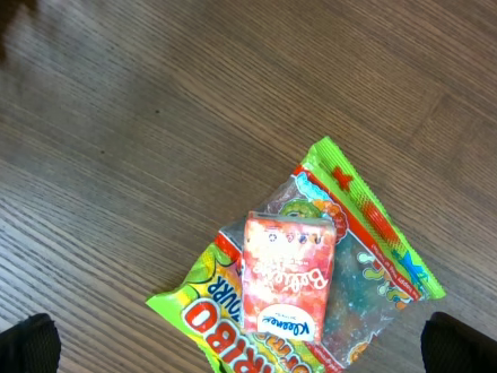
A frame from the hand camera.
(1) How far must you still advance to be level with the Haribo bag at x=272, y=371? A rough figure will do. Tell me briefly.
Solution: I'd say 10 cm.
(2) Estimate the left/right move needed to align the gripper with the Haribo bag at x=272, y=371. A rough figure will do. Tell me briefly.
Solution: 2 cm to the right or so.
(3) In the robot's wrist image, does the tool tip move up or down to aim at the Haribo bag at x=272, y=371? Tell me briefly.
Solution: Head down to aim at the Haribo bag at x=272, y=371.
